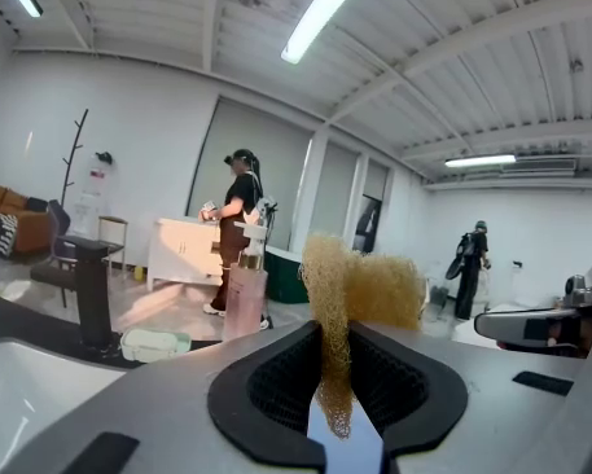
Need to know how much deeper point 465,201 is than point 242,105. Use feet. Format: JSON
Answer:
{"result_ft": 2.2}
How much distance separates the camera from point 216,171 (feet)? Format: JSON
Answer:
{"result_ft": 8.6}
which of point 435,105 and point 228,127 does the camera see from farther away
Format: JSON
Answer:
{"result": "point 228,127"}
